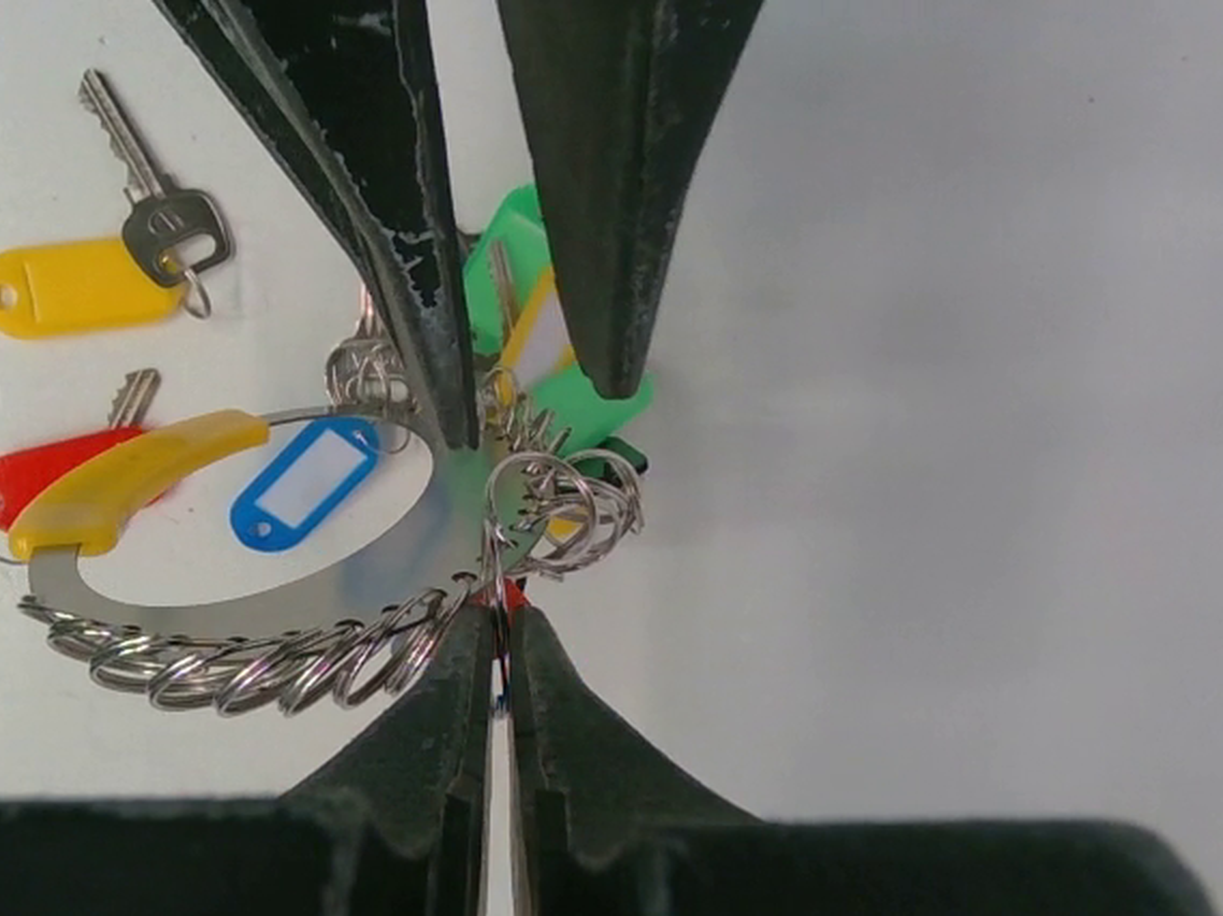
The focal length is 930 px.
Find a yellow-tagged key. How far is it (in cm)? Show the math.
Location: (56, 289)
Endpoints: (75, 241), (86, 331)
Size in the image = sqrt((86 - 75)^2 + (331 - 241)^2) = 91 px
Physical size: about 2.2 cm
Distance = focal length * physical size / size in the image = 930 * 2.2 / 91 = 22.5 cm
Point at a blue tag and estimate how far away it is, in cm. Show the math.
Location: (323, 463)
Endpoints: (243, 542), (367, 419)
Size in the image = sqrt((367 - 243)^2 + (542 - 419)^2) = 175 px
Physical size: about 4.9 cm
Distance = focal length * physical size / size in the image = 930 * 4.9 / 175 = 26.0 cm
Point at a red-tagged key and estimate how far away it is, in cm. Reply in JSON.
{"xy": [18, 474], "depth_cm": 23.6}
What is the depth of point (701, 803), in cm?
8.0
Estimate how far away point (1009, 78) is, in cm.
27.9
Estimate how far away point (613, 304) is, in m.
0.12
